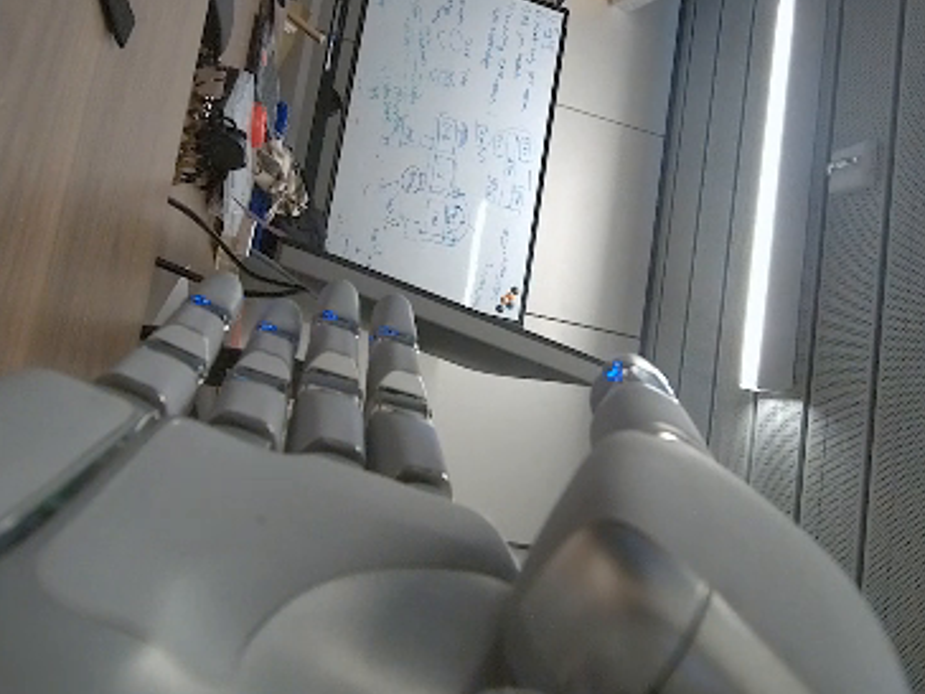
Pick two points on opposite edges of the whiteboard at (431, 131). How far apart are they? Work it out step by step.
Physical size ≈ 75.0 cm
Edge pixels: (348, 117), (545, 151)
Size in pixels = √((545 − 348)² + (151 − 117)²) = 200 px
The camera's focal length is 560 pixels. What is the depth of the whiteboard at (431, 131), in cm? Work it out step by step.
Depth = focal length × physical size ÷ size in pixels = 560 × 75.0 ÷ 200 = 210.0 cm
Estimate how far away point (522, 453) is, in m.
2.314
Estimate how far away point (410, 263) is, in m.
2.006
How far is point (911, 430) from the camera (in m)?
1.347
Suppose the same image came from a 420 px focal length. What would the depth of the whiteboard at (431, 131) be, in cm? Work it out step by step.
Depth = focal length × physical size ÷ size in pixels = 420 × 75.0 ÷ 200 = 157.5 cm
